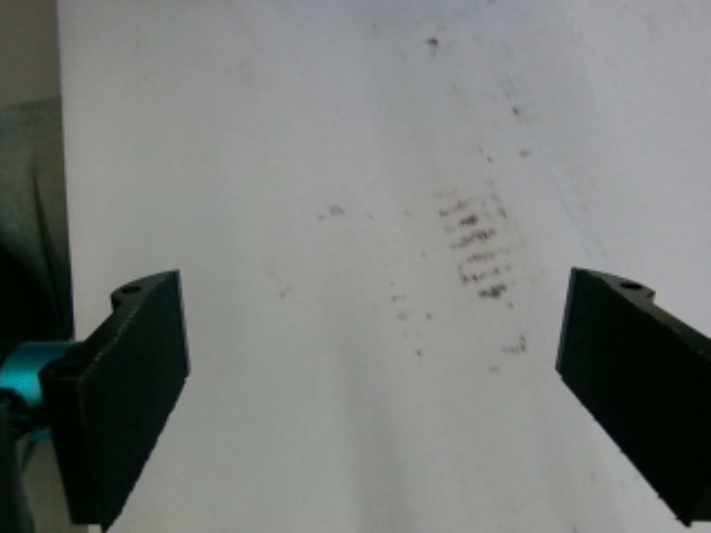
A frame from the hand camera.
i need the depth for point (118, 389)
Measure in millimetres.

70 millimetres

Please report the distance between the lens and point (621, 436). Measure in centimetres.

8.7 centimetres

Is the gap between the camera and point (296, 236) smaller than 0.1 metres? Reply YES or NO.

NO

